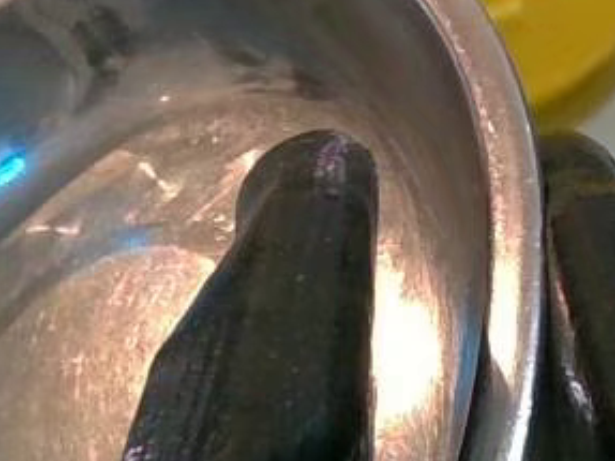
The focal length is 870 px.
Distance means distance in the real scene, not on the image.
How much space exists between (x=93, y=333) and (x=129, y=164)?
0.034 metres

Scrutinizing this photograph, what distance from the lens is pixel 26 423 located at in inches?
6.46

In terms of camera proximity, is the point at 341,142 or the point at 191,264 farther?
the point at 191,264

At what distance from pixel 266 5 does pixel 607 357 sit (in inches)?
4.02

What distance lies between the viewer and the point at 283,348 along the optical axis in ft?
0.216

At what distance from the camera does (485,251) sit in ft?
0.259

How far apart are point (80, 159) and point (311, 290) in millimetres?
125

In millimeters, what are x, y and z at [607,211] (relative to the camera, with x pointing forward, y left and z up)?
(74, -26, 2)

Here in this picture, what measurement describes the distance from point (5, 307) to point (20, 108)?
4.0 cm

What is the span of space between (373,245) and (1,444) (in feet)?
0.361

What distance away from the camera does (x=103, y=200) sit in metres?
0.179

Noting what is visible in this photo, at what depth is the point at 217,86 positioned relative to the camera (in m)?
0.169

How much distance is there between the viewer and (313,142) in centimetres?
8.9

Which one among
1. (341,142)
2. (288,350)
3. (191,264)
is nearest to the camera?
(288,350)

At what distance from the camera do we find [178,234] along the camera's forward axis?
0.167m

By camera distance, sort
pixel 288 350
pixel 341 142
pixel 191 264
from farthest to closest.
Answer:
pixel 191 264
pixel 341 142
pixel 288 350

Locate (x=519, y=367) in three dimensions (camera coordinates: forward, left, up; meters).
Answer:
(0.069, -0.017, -0.011)

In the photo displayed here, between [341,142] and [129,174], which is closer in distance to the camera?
[341,142]

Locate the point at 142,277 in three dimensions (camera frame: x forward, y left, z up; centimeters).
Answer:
(16.7, 3.0, -0.8)

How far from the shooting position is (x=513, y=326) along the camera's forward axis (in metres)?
0.071

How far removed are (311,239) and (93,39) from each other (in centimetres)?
11.4

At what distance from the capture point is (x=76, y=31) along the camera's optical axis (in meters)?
0.173
